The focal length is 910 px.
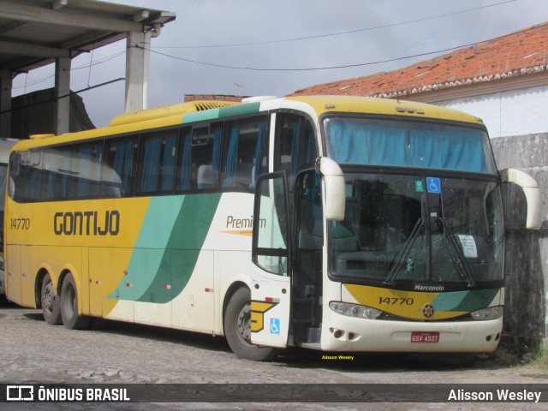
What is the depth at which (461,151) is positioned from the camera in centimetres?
1143

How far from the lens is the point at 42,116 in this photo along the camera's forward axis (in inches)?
1452

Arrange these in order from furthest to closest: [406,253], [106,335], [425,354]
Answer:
[106,335] → [425,354] → [406,253]

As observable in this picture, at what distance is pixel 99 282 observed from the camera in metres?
15.7

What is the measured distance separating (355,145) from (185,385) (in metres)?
3.51

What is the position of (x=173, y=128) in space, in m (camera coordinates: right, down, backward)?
(-1.55, -1.19, -13.91)

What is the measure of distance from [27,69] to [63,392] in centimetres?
3120

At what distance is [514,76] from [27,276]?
10580 mm

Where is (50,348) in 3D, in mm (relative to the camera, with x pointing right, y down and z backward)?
(-3125, 1997, -12688)

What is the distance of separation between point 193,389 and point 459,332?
137 inches

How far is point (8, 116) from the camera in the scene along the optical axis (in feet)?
129

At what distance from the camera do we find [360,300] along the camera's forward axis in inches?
412

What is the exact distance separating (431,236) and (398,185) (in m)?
0.72

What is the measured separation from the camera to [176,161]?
1364cm

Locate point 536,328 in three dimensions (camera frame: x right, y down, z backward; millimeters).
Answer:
(3462, 1621, -11945)

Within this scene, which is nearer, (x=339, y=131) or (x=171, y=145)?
(x=339, y=131)

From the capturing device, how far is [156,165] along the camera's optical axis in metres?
14.2

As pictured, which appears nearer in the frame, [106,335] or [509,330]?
[509,330]

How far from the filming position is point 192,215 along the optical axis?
13125mm

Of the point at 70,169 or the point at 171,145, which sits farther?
the point at 70,169

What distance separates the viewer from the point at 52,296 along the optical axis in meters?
17.4

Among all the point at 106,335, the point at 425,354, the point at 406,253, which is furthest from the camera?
the point at 106,335

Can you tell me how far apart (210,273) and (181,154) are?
1966 mm
